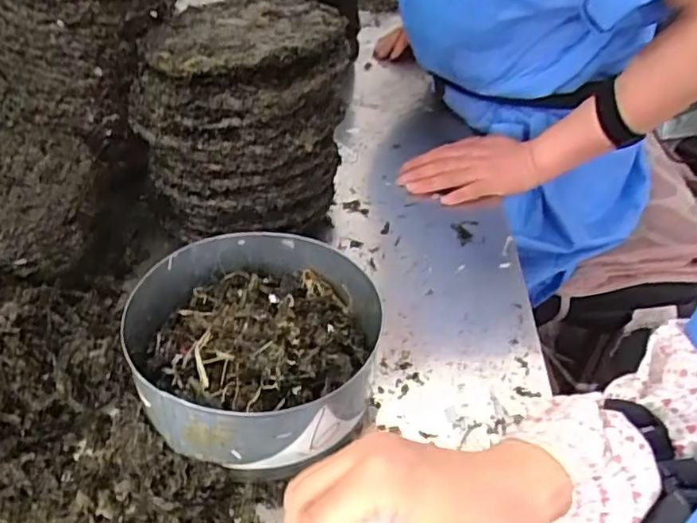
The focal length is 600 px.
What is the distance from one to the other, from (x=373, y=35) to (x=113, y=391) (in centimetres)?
96.8

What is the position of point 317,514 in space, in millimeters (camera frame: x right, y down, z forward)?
(-14, 120, 273)

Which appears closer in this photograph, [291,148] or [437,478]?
[437,478]

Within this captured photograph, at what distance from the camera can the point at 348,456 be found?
0.291 m

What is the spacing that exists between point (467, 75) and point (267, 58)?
402 millimetres

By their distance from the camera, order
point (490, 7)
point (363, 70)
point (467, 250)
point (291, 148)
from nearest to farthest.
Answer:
1. point (291, 148)
2. point (467, 250)
3. point (490, 7)
4. point (363, 70)

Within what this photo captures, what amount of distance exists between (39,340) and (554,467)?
0.404m

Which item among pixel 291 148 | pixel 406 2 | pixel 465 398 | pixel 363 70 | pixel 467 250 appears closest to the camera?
pixel 465 398

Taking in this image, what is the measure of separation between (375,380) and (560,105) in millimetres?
516

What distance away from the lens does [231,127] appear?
0.566 m

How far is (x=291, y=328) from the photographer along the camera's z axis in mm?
502

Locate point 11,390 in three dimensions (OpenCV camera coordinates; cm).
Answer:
(-26.6, 10.0, 43.3)

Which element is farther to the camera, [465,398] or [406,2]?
[406,2]

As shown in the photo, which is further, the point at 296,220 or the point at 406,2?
the point at 406,2

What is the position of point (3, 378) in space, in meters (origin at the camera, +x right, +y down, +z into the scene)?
(-0.272, 0.091, 0.433)

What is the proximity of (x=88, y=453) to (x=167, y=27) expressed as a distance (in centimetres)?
44.3

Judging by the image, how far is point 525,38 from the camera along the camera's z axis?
2.695ft

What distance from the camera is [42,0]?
600 mm

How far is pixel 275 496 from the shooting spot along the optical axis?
0.434m

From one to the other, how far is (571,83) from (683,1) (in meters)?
0.176

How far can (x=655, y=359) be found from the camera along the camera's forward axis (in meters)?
0.414

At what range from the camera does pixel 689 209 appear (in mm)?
1037

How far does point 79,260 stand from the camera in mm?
587
